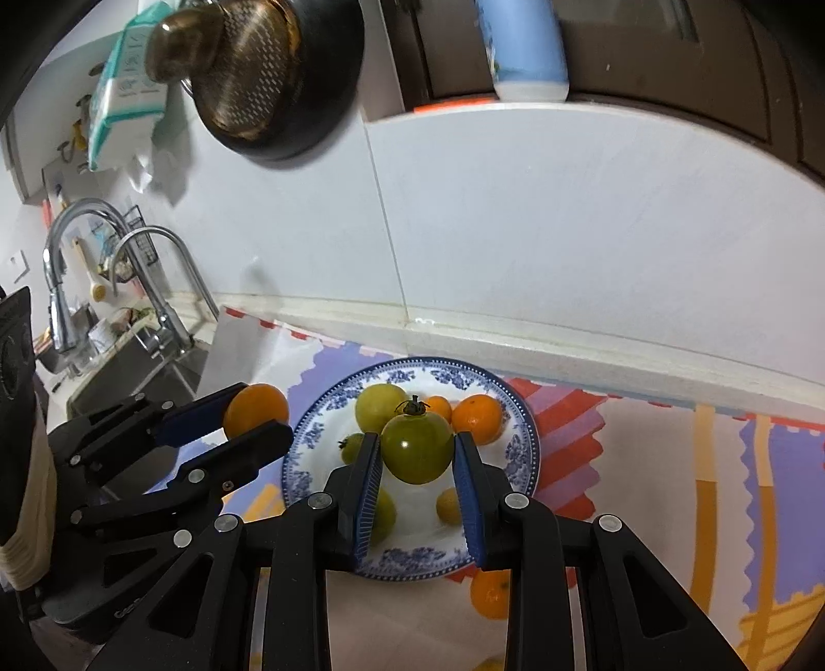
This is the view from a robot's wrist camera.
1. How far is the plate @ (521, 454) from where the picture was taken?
22.9 cm.
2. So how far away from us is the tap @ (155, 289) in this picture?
43.6 cm.
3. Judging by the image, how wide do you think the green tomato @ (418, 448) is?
2.8 cm.
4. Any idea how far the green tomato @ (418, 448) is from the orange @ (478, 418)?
14.2 cm.
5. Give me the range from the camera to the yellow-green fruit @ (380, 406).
25.1 cm.
